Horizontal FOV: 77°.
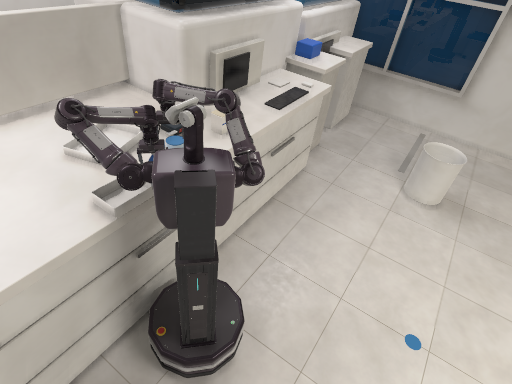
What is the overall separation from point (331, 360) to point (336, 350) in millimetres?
74

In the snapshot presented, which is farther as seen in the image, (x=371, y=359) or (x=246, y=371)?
(x=371, y=359)

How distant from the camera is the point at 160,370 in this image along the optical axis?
5.751 ft

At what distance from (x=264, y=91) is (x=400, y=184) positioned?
1.822 metres

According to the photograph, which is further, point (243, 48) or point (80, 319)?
point (243, 48)

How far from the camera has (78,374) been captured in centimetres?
168.5

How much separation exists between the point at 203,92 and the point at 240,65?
123.9 cm

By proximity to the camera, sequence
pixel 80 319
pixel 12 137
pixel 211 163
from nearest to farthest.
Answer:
1. pixel 211 163
2. pixel 80 319
3. pixel 12 137

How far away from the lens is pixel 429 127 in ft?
14.577

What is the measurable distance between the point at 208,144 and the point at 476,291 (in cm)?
225.6

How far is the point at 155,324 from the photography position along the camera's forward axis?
1.682m

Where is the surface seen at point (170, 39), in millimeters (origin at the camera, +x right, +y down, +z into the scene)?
(-528, -943, 1976)

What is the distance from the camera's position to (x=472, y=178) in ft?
11.947

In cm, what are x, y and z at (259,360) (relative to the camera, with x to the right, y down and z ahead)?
(2.0, 97.5, 185.0)

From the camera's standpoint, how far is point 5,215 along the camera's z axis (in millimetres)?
1301

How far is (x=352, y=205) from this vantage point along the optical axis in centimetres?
303.4

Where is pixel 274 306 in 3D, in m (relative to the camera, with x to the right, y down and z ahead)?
(0.123, 0.762, 2.127)

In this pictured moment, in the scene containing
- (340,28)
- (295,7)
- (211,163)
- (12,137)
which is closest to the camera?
(211,163)

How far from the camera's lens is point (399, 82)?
4385 millimetres

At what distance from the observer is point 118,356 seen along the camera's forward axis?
1785 millimetres

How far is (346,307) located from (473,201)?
2.090m

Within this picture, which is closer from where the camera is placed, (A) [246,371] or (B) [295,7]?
(A) [246,371]

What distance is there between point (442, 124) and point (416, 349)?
11.058 feet
